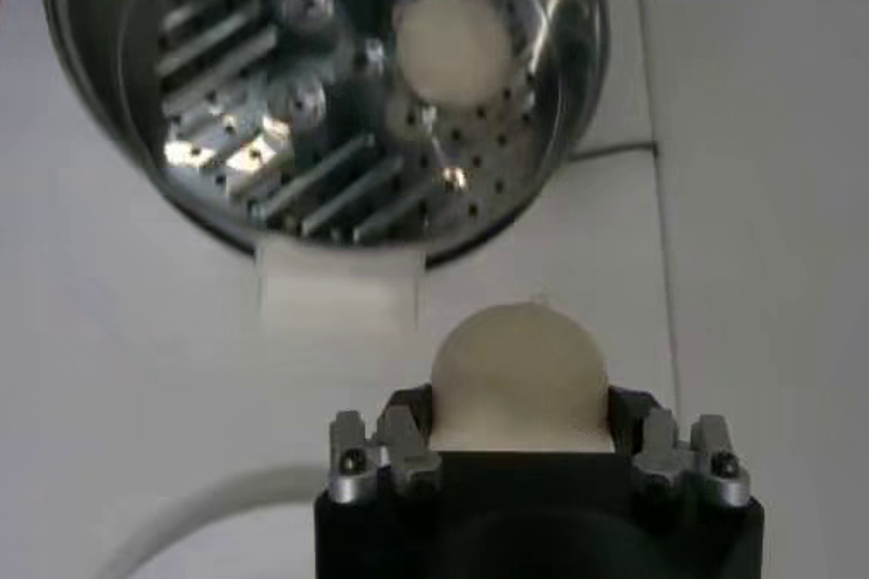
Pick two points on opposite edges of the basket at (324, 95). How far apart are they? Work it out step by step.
Physical span ≈ 26.0 cm
Edge pixels: (86, 107), (597, 107)
Apparent span = 597 − 86 = 511 px
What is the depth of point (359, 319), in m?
0.291
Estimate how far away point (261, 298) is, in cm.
28.0
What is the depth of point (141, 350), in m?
0.439
